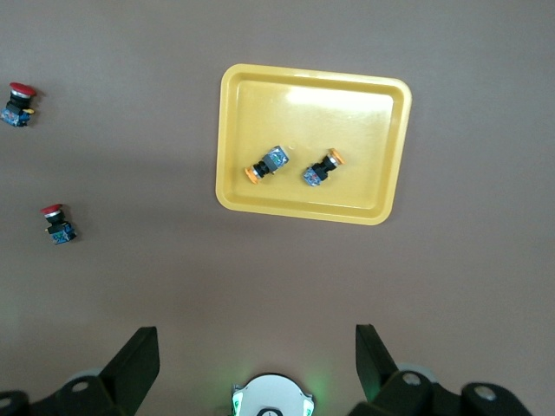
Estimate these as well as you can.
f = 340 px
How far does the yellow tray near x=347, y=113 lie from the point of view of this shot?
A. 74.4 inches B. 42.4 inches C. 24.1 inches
C
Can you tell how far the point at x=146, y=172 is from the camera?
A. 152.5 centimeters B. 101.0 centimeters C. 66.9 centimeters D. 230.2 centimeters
C
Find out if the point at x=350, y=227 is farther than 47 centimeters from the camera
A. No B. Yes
B
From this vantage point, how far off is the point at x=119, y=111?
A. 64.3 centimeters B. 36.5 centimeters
A
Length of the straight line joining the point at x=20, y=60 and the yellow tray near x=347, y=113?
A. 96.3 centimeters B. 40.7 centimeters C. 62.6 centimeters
C
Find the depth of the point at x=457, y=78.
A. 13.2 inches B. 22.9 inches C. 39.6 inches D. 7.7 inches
B
